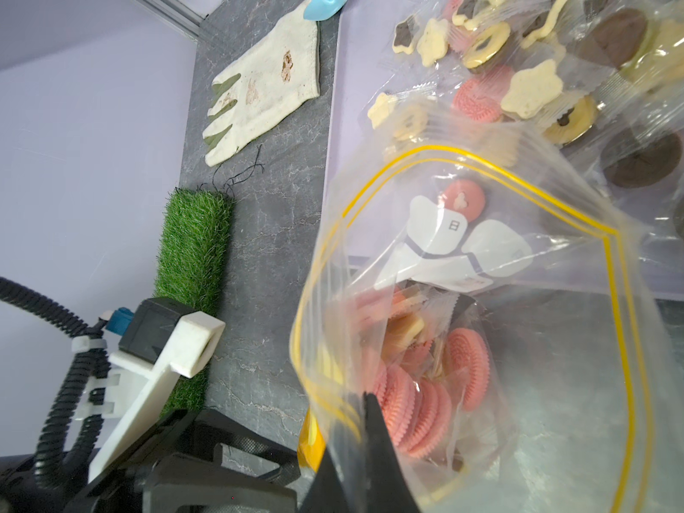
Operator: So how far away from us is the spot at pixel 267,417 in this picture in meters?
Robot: 0.33
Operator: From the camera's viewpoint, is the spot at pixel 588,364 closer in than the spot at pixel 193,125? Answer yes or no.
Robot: yes
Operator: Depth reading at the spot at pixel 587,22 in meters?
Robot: 0.15
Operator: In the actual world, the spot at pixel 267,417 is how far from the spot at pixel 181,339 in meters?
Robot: 0.22
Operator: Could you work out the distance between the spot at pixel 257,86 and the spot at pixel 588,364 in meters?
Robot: 0.44
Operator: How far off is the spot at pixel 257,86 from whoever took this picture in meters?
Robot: 0.39
